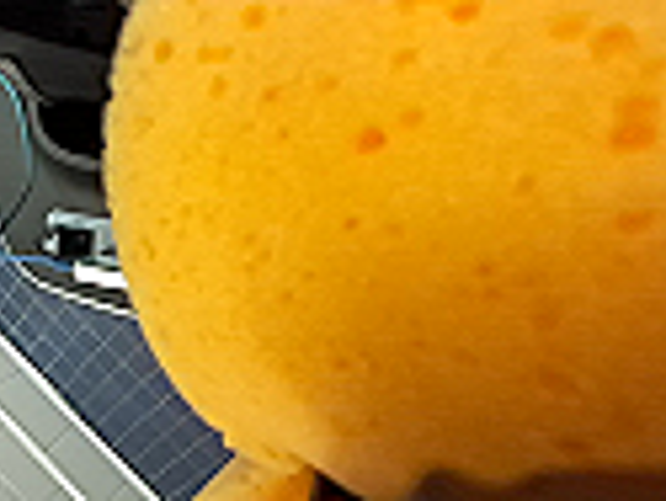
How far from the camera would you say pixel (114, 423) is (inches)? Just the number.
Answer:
37.8
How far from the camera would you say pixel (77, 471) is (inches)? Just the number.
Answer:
35.9
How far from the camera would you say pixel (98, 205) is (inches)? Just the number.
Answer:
15.9
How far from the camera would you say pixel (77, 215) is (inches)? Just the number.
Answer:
16.1
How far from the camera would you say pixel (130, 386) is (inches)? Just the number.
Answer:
36.1
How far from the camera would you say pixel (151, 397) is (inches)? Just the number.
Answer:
36.0
